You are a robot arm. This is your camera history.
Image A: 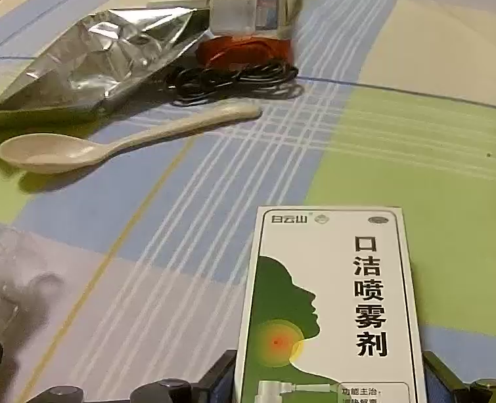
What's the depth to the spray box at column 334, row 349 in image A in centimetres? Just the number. 12.3
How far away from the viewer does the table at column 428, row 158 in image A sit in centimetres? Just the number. 24.6
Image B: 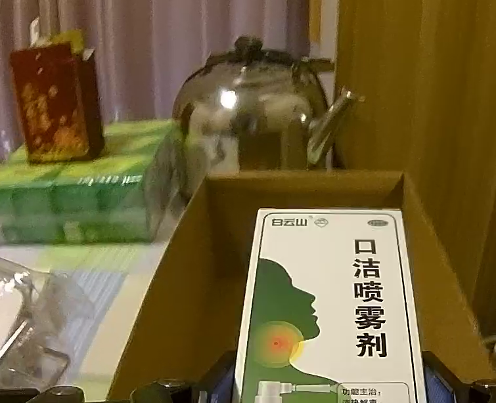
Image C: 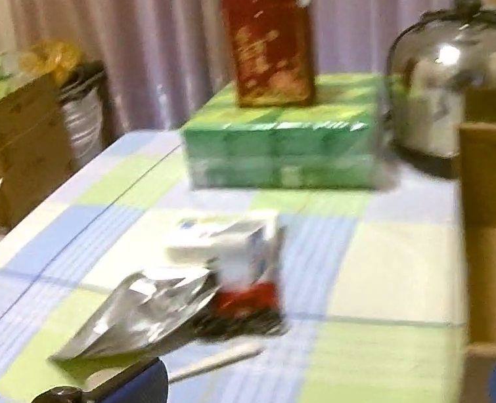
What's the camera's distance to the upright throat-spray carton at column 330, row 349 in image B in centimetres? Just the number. 12.4
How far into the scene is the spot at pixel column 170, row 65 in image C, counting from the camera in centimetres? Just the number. 170.5
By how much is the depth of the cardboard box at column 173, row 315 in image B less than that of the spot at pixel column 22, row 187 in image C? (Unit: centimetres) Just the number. 97.4
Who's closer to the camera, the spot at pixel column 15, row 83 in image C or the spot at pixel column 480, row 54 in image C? spot at pixel column 480, row 54 in image C
